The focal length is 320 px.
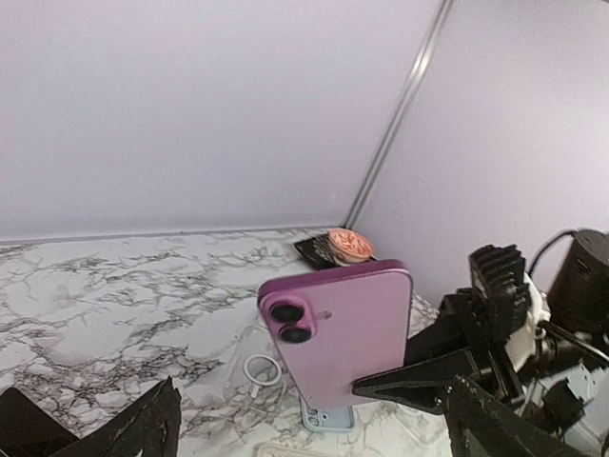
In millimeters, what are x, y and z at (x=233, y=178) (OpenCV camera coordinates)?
(-170, -125, 692)

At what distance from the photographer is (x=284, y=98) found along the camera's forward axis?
2.146 feet

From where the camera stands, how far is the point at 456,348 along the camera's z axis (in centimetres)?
19.9

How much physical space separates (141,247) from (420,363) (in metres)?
0.537

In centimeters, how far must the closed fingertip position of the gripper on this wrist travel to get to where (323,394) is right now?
14.3

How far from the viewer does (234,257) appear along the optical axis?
647 millimetres

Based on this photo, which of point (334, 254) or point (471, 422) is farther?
point (334, 254)

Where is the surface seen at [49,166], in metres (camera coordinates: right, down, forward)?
(-0.447, -0.119, 0.419)

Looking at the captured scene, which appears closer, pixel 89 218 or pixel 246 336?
pixel 246 336

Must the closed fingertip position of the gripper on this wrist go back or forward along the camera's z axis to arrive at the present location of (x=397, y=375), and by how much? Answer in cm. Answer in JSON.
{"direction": "forward", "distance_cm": 10.2}

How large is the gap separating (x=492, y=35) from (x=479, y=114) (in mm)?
241

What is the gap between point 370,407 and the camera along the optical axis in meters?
0.429

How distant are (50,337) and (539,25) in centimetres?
118.0

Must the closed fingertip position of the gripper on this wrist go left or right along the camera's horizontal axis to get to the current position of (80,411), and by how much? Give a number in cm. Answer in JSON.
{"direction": "left", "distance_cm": 26.0}

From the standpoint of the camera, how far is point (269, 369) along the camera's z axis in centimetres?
43.5

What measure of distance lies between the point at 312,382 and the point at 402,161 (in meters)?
0.816

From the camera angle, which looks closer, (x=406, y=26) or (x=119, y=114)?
(x=119, y=114)

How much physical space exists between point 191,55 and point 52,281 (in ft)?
1.457

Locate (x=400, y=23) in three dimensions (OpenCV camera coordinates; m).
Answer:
(0.239, -0.563, 0.706)

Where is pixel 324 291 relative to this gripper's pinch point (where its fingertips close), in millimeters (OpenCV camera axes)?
(6, -26, 62)

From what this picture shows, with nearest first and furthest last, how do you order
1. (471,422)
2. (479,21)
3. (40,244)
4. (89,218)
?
1. (471,422)
2. (40,244)
3. (89,218)
4. (479,21)

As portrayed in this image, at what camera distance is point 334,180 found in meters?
0.903

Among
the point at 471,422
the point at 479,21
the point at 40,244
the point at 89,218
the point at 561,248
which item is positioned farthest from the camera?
the point at 479,21

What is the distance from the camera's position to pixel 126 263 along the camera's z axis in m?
0.499

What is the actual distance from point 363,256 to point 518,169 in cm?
44.7

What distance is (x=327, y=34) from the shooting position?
2.019 ft

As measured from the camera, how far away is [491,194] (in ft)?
2.366
